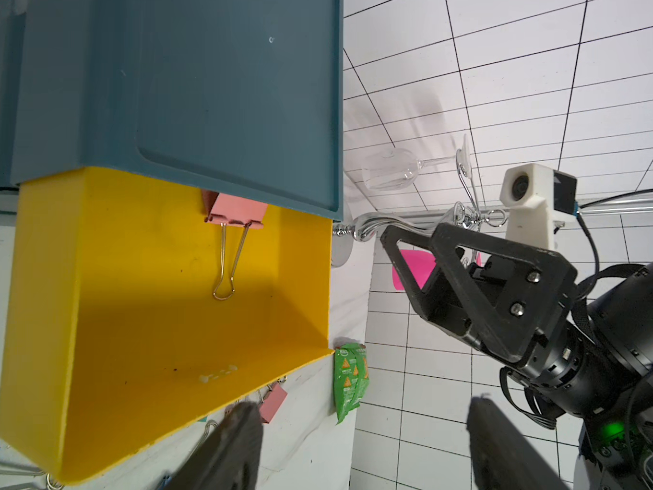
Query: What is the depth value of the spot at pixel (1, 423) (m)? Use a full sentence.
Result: In camera coordinates, the spot at pixel (1, 423) has a depth of 0.154 m.
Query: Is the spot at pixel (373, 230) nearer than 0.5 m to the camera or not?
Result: No
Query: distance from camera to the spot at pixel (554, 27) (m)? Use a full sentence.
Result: The picture puts the spot at pixel (554, 27) at a depth of 0.387 m.
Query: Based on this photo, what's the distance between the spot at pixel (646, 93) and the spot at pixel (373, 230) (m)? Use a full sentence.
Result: A straight line from the spot at pixel (646, 93) to the spot at pixel (373, 230) would be 0.484 m long.
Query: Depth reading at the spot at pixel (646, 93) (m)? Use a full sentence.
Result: The spot at pixel (646, 93) sits 0.440 m from the camera.
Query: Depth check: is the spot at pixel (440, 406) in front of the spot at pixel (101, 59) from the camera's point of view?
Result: No
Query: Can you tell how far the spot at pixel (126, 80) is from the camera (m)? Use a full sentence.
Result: From the lens, the spot at pixel (126, 80) is about 0.132 m away.
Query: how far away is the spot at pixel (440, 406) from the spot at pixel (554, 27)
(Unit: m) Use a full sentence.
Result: A string stretched from the spot at pixel (554, 27) to the spot at pixel (440, 406) would measure 0.749 m.
